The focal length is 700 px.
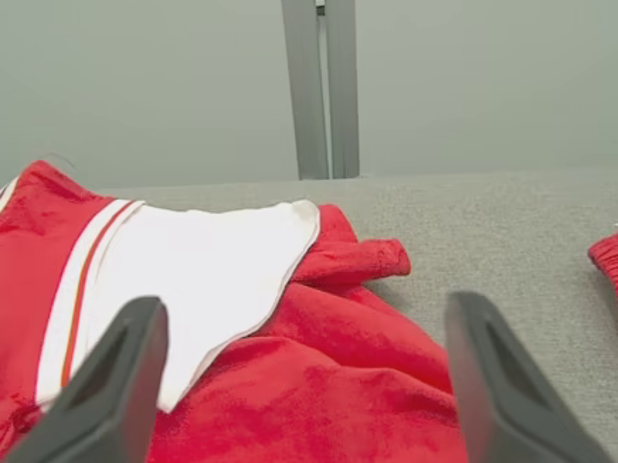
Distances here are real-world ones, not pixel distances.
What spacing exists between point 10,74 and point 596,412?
0.745 metres

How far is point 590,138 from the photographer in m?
0.806

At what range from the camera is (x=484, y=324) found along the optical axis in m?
0.099

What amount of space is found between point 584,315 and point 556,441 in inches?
10.98

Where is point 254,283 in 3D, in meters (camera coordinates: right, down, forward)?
(-0.025, 0.024, 0.318)

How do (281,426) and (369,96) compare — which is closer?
(281,426)

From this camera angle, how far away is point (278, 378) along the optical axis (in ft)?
0.869

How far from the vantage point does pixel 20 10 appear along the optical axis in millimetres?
772

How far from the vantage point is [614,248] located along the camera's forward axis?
0.346 metres

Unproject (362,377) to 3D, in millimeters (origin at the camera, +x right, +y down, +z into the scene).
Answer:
(19, 53, 251)

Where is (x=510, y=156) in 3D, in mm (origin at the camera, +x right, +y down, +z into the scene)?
(232, -85, 819)

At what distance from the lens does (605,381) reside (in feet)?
0.971

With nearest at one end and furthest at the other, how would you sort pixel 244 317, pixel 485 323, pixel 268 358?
pixel 485 323 < pixel 268 358 < pixel 244 317

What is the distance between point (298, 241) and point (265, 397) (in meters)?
0.091

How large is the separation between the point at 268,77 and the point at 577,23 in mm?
331

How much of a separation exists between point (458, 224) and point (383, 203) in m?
0.059

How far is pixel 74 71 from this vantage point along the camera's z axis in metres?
0.800

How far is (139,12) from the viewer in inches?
30.19

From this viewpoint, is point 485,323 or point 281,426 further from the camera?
point 281,426

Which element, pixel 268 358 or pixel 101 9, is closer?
pixel 268 358

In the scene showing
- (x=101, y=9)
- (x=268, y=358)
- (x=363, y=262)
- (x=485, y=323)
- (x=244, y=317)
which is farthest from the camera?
(x=101, y=9)

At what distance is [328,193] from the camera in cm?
49.6

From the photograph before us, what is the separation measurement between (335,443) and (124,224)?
18.8 centimetres
